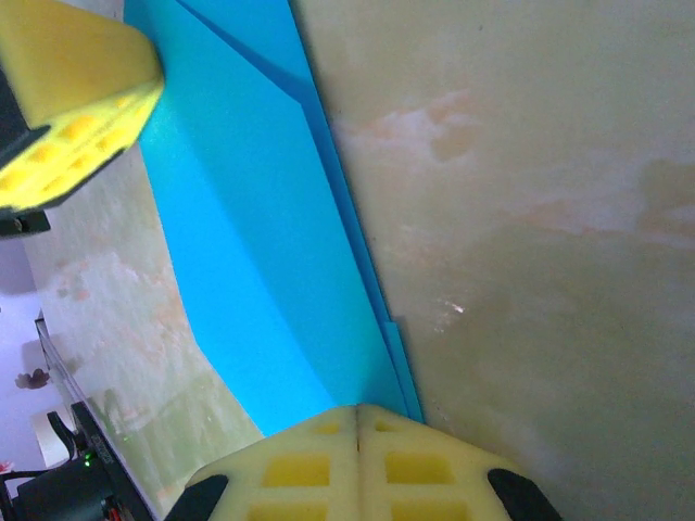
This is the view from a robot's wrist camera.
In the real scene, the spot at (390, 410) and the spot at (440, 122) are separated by 0.056 m, point to point.
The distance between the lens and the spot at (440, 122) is 0.064 m.
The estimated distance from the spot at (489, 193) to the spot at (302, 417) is 0.078 m.
